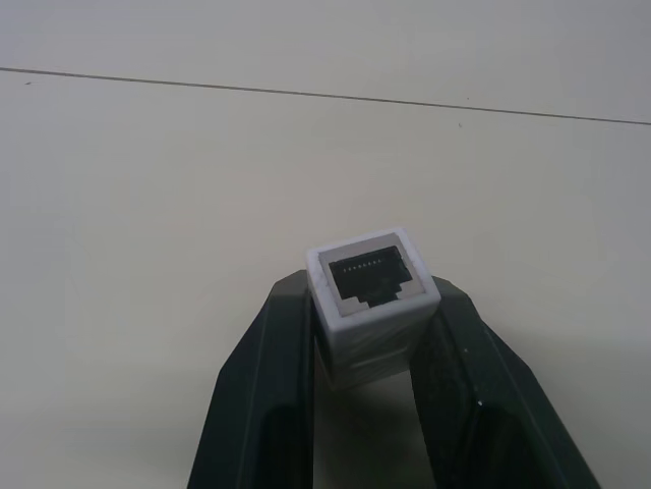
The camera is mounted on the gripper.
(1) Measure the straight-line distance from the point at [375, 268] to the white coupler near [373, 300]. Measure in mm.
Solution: It's about 7 millimetres.
